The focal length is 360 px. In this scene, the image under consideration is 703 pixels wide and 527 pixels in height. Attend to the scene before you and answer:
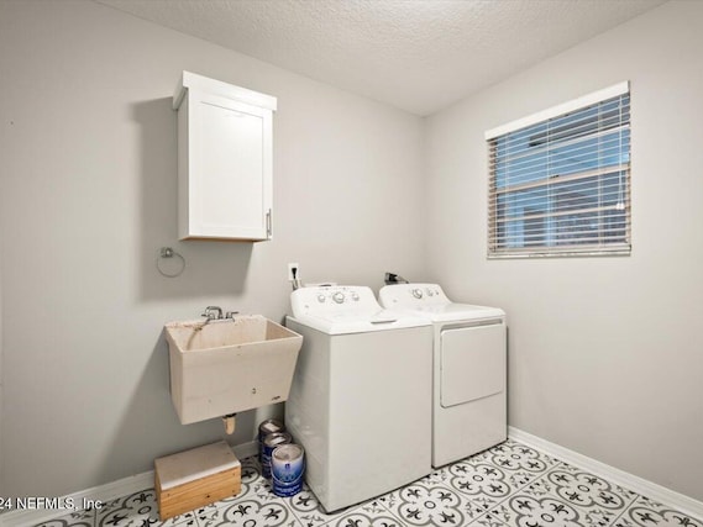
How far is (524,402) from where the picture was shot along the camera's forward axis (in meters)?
2.40

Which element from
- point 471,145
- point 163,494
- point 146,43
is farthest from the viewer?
point 471,145

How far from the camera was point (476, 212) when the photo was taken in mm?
2731

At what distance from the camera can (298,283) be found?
247cm

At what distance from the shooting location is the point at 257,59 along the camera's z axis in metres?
2.36

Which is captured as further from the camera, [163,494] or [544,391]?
[544,391]

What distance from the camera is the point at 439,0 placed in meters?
1.79

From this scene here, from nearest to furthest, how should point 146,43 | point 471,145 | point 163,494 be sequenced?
1. point 163,494
2. point 146,43
3. point 471,145

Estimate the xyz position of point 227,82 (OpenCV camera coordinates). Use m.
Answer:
(-0.78, -1.14, 2.27)

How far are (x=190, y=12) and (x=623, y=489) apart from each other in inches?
135

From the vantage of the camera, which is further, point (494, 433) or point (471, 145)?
point (471, 145)

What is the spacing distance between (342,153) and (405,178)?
0.66 metres

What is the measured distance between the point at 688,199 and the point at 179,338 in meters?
2.69

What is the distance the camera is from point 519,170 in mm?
2496

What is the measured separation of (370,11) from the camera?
6.18 feet

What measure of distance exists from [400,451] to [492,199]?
6.02 ft

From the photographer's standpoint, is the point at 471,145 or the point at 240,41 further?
the point at 471,145

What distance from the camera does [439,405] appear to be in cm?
207

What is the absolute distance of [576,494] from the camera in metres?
1.83

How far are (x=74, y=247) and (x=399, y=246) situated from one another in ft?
7.13

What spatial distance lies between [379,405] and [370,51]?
2.11 m

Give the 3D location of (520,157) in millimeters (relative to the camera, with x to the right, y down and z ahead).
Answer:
(1191, -747, 2479)

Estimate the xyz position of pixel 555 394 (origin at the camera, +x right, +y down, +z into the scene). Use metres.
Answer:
(1.30, 0.83, 2.24)
